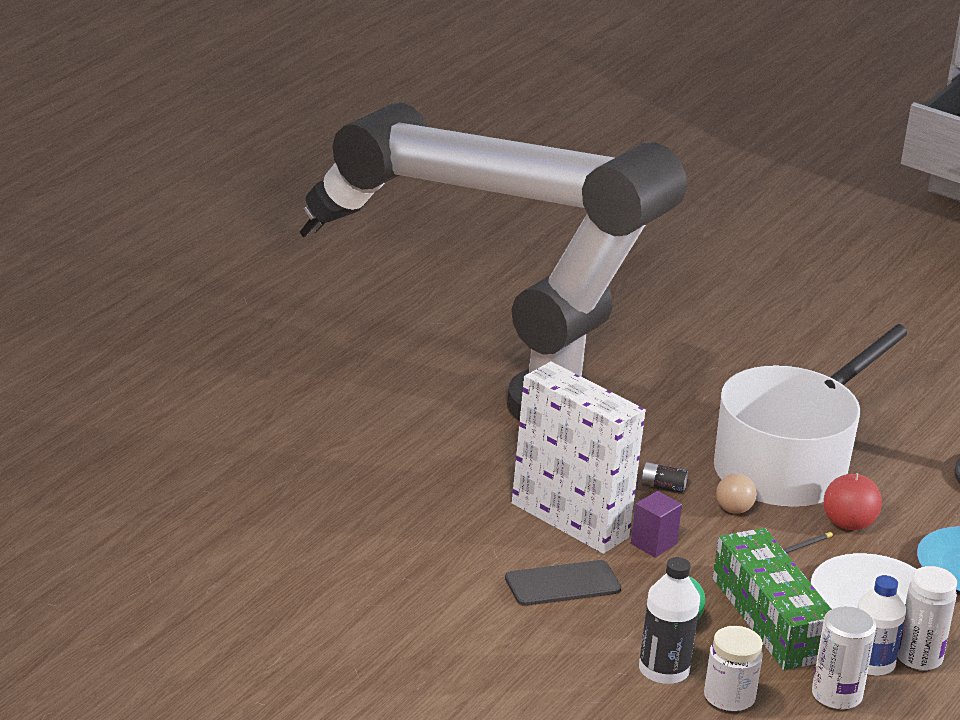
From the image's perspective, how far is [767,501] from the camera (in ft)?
12.698

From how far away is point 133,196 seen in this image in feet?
14.812

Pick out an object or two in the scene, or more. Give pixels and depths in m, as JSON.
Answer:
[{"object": "bottle", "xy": [670, 625], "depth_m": 3.449}, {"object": "battery", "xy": [664, 477], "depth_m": 3.863}]

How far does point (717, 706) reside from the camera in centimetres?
345.3

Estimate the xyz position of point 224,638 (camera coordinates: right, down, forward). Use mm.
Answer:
(-331, 360, 3508)

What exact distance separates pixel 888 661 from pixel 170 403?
1.130 m

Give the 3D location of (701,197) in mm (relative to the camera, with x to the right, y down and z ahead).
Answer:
(381, -280, 4667)

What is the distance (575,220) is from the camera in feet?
14.962

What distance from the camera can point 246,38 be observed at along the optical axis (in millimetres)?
5079

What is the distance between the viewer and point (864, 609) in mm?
3512

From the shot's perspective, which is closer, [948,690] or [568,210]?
[948,690]

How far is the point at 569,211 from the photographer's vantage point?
4586 mm

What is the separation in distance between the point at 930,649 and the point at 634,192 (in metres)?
0.736

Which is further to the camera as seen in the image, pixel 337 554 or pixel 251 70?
pixel 251 70

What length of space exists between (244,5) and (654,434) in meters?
1.603

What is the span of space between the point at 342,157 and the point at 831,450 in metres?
0.852

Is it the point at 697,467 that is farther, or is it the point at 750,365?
the point at 750,365

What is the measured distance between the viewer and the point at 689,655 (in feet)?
11.455
